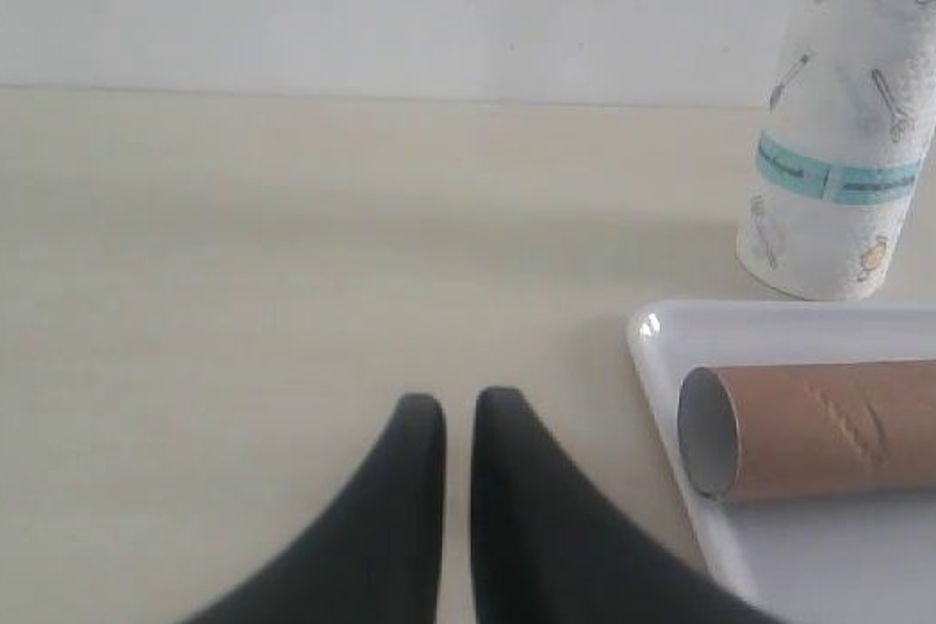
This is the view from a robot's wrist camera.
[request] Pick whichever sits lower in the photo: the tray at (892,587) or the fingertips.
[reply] The tray at (892,587).
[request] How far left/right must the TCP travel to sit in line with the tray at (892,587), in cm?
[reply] Right by 15.4 cm.
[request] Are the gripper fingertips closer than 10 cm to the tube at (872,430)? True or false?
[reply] False.
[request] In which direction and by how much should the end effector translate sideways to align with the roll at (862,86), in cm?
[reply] Right by 18.7 cm.
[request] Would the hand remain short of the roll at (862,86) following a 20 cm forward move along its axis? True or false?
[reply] True.
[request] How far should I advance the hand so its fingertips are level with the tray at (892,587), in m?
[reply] Around 0.157 m.
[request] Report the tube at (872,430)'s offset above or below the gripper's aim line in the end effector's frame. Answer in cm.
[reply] Down by 10.1 cm.
